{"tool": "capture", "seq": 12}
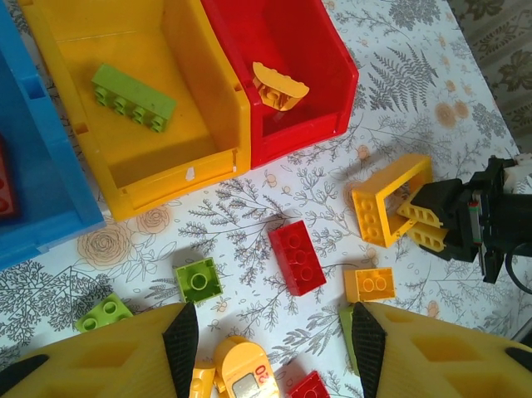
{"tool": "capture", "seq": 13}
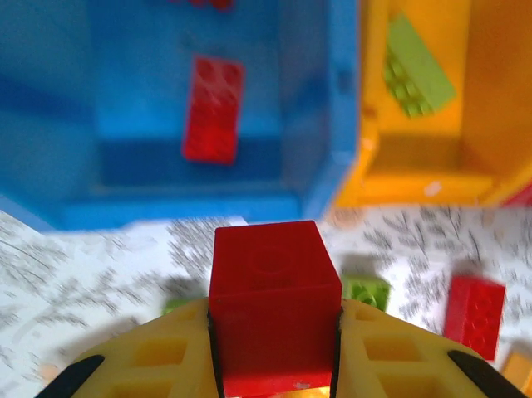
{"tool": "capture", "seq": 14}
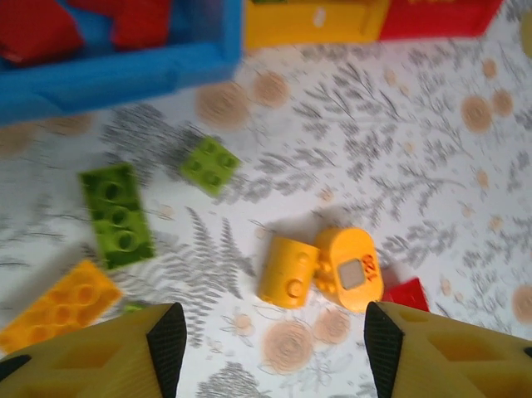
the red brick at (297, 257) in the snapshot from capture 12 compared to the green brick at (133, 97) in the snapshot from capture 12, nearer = the green brick
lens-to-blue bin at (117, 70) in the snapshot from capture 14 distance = 6.9 inches
